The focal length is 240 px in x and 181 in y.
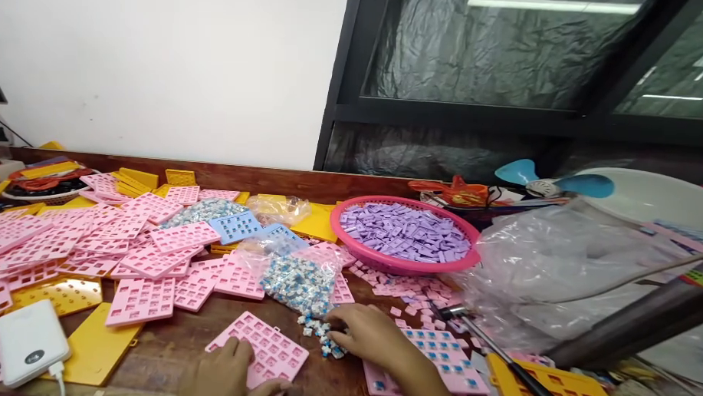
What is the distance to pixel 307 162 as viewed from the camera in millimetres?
1020

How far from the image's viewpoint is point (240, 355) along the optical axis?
0.32 meters

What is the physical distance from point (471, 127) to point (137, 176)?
1206mm

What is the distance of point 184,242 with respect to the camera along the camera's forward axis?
0.48 m

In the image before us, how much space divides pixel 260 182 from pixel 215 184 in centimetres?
17.2

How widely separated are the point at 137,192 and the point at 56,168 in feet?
1.01

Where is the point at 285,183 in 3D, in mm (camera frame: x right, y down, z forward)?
(-231, -66, 834)

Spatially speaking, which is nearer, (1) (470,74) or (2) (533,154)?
(1) (470,74)

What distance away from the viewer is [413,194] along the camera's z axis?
0.97 metres

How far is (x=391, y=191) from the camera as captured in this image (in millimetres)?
892

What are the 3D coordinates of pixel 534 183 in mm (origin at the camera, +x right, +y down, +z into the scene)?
(528, -62, 944)

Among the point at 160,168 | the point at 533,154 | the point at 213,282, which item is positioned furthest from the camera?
the point at 533,154

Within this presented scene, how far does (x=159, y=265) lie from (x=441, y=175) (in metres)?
1.01

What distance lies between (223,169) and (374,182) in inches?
20.11

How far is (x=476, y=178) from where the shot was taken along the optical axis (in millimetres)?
1044

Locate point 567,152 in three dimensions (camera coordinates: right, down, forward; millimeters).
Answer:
(688, -208, 1065)

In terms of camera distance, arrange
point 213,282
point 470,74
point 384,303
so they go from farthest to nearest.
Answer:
point 470,74 > point 384,303 > point 213,282

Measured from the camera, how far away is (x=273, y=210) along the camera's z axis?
71.7cm

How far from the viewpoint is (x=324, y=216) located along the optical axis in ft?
2.47

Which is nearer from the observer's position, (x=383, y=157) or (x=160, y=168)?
(x=160, y=168)

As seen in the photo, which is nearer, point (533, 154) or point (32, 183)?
point (32, 183)

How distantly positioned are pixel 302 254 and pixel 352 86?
0.64m

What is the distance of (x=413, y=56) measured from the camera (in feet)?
2.60
